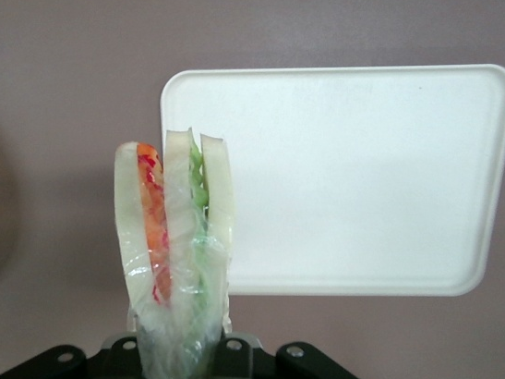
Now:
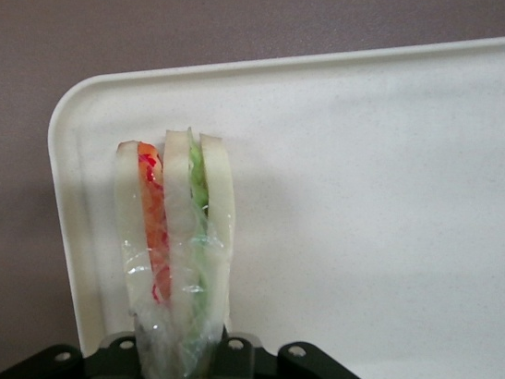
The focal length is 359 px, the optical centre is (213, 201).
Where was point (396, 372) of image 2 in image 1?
[317, 223]
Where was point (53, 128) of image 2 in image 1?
[163, 93]
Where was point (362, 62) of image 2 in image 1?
[309, 72]
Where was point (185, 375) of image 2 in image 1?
moved
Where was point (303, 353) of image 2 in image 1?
on the gripper
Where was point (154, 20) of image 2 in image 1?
[214, 45]
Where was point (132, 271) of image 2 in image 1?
moved
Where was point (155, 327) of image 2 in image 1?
moved
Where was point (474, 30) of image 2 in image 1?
[358, 62]
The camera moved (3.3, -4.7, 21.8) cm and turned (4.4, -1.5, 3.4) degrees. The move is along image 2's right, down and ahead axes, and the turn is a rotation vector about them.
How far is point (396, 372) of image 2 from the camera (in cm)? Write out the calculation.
Match in image 1: (317, 223)
Lens distortion: small
Without the rotation = (317, 223) rotated by (-4.4, 1.5, -3.4) degrees = (330, 245)
Shift in y = 245 - 372 = -127 px
Pixels from centre = 245 - 201 = 44 px
Depth = (focal length * move down - pixels from centre * move ahead) / shift = (359 * (-4.7) - 44 * 21.8) / (-127) = (-1687.3 - 959.2) / (-127) = -2646.5 / (-127) = 20.8 cm
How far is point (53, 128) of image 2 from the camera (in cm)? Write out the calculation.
Match in image 1: (163, 93)
Lens distortion: small
Without the rotation = (163, 93) rotated by (-4.4, 1.5, -3.4) degrees = (168, 126)
Shift in x = 168 - 53 = 115 px
Pixels from centre = 168 - 213 = -45 px
Depth = (focal length * move right - pixels from centre * move ahead) / shift = (359 * 3.3 - (-45) * 21.8) / 115 = (1184.7 - (-981)) / 115 = 2165.7 / 115 = 18.8 cm
